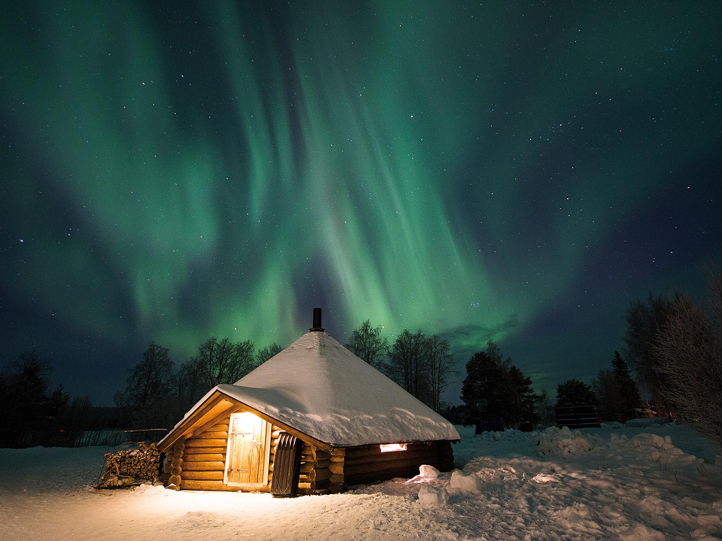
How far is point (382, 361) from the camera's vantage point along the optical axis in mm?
38741

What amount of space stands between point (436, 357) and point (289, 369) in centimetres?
2872

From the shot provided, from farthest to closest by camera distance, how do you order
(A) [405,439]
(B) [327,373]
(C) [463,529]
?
(B) [327,373] > (A) [405,439] > (C) [463,529]

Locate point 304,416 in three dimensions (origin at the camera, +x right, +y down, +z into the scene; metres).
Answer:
(-1.69, 4.43, 10.71)

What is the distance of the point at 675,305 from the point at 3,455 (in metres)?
36.0

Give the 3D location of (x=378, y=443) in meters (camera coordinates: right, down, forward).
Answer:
(0.51, 5.23, 10.68)

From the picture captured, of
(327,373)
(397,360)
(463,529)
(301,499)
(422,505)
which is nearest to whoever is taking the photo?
(463,529)

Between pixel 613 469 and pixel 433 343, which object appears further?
pixel 433 343

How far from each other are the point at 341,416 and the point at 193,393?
1470 inches

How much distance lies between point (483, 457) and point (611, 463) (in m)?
4.21

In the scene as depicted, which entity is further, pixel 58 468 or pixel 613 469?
pixel 58 468

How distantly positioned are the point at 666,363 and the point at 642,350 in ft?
86.0

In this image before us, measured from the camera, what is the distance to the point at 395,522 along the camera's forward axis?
6.82m

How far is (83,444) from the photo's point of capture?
3393 cm

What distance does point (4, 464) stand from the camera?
21.1 meters

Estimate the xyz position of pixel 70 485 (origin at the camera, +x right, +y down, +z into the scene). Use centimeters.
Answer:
(-1105, 828, 1368)

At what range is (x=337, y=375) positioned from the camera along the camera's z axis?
13599mm

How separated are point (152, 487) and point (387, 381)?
9.42 m

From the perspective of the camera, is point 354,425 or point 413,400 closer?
point 354,425

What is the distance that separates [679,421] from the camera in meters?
7.81

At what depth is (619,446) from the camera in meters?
13.3

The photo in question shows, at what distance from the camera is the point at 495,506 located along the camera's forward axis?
7.66 metres

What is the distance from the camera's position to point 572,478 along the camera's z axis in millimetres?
9551
